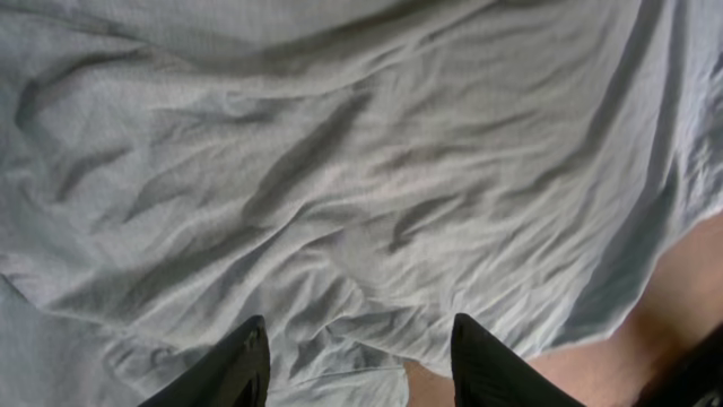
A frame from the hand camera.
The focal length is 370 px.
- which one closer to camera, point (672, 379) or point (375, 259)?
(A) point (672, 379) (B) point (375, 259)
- (B)
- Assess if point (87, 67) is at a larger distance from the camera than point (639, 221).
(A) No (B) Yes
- (A)
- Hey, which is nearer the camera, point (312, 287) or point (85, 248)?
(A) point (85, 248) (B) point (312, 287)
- (A)
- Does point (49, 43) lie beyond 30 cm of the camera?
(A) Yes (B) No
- (B)
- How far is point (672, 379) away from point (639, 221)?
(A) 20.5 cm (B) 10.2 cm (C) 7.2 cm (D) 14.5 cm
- (A)
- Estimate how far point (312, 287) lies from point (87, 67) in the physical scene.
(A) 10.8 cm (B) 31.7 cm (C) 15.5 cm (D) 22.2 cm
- (C)
